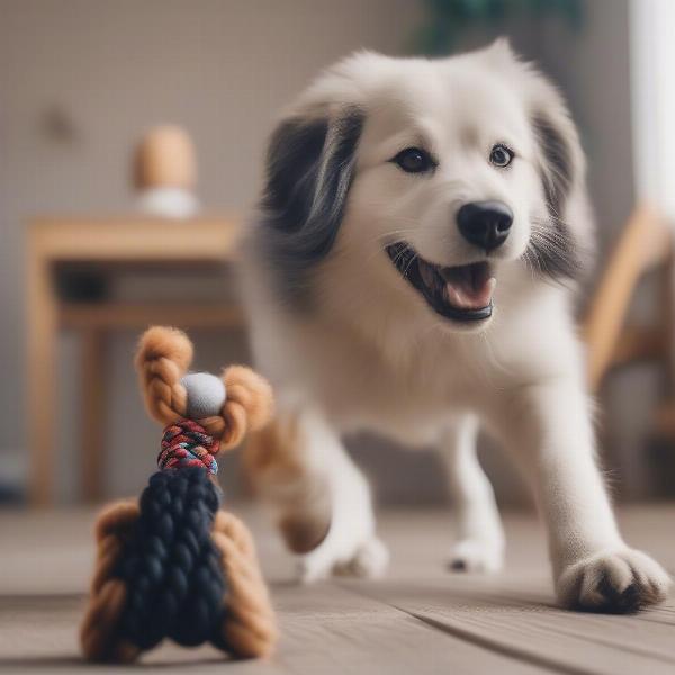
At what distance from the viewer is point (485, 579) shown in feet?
4.08

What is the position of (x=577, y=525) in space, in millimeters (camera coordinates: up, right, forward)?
(-175, 224, 958)

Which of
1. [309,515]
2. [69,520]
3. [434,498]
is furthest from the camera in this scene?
[434,498]

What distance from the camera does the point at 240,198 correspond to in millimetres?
3758

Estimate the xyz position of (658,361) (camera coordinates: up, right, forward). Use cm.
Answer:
(-7, 89, 286)

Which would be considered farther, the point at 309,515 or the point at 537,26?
the point at 537,26

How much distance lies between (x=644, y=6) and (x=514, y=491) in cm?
155

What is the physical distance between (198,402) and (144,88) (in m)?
3.25

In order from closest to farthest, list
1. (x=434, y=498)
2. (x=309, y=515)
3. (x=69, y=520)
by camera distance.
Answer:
1. (x=309, y=515)
2. (x=69, y=520)
3. (x=434, y=498)

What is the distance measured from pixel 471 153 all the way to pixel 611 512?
1.31 ft

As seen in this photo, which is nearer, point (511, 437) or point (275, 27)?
point (511, 437)

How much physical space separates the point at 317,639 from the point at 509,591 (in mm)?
392

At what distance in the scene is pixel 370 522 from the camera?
136 cm

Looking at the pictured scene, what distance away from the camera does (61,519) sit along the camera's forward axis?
95.8 inches

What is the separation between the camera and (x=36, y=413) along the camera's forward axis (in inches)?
114

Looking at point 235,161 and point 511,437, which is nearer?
point 511,437

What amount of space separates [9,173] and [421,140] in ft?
9.62

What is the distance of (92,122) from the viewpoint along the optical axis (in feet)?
12.2

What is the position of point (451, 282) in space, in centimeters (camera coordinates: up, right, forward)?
(6, 12, 106)

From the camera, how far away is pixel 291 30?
376 centimetres

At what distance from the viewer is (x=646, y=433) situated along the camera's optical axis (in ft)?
10.3

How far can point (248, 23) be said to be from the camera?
377 cm

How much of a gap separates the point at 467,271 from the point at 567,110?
0.37 meters
